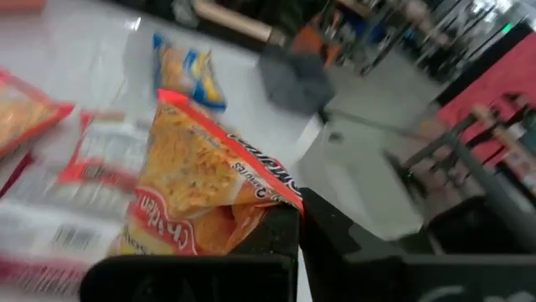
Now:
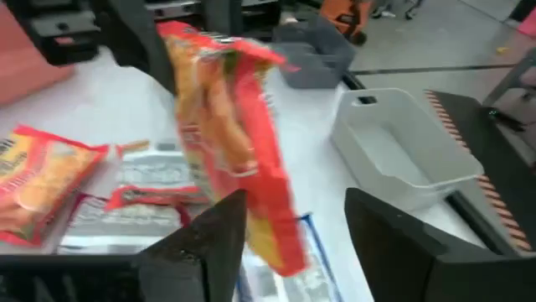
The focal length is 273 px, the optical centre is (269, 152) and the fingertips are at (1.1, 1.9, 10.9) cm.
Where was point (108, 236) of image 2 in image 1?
[58, 214]
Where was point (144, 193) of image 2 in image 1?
[108, 173]
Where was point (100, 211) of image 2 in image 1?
[51, 182]
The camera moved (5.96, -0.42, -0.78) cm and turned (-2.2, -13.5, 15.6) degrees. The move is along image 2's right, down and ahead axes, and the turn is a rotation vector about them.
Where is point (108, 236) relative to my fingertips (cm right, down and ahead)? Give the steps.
Match in image 1: (58, 214)
Lens distortion: small
Without the rotation = (58, 214) rotated by (2.2, 13.5, -15.6) degrees = (166, 235)
Shift in x = 166 - 108 = 58 px
Pixels from centre = 166 - 269 = -103 px
Depth = (focal length * move right - pixels from centre * move ahead) / shift = (273 * 5.96 - (-103) * (-0.78)) / 58 = (1627.08 - 80.34) / 58 = 1546.74 / 58 = 26.7 cm
Right of the camera ~ -15.9 cm
Down from the camera ~ 8.3 cm
Offset = (right, down, depth) - fingertips = (-15.9, 8.3, 26.7) - (1.1, 1.9, 10.9) = (-17.0, 6.4, 15.8) cm
Between the fingers? no
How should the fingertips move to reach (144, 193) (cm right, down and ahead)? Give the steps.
Match in image 1: (108, 173)
Lens distortion: small
Without the rotation = (108, 173) rotated by (2.2, 13.5, -15.6) degrees = (194, 191)
Shift in x = 194 - 144 = 50 px
Pixels from centre = 194 - 269 = -75 px
Depth = (focal length * move right - pixels from centre * move ahead) / shift = (273 * 5.96 - (-75) * (-0.78)) / 50 = (1627.08 - 58.5) / 50 = 1568.58 / 50 = 31.4 cm
Right of the camera = (x - centre x) * depth / focal length = (144 - 269) * 31.4 / 273 = -14.4 cm
Down from the camera = (y - centre y) * depth / focal length = (193 - 152) * 31.4 / 273 = 4.7 cm
Offset = (right, down, depth) - fingertips = (-14.4, 4.7, 31.4) - (1.1, 1.9, 10.9) = (-15.5, 2.8, 20.5) cm
Between the fingers? no
